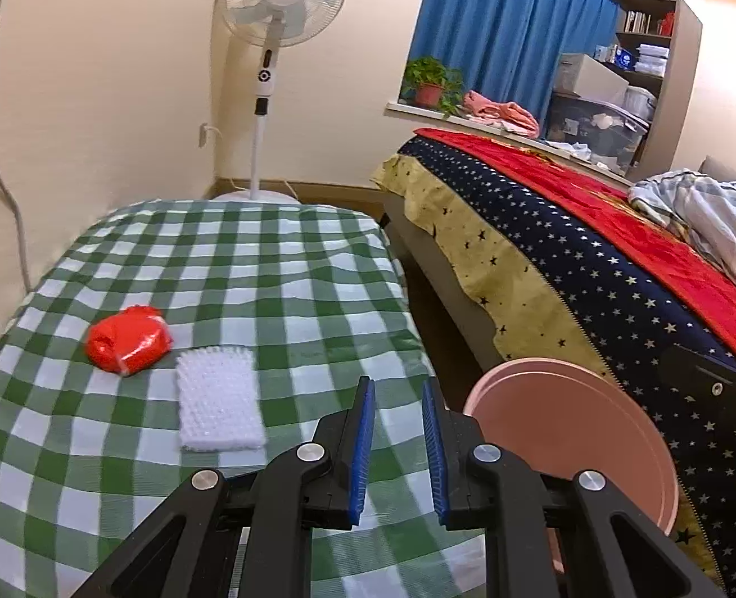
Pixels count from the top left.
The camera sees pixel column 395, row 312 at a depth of 350 millimeters.
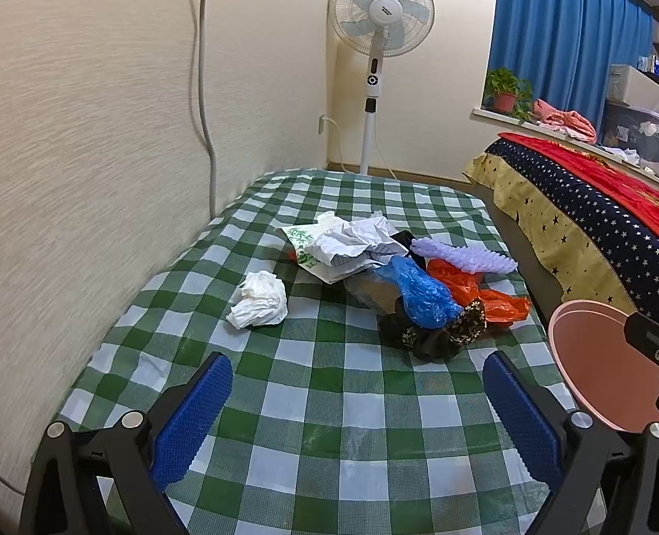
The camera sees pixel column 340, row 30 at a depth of 1033 millimeters.
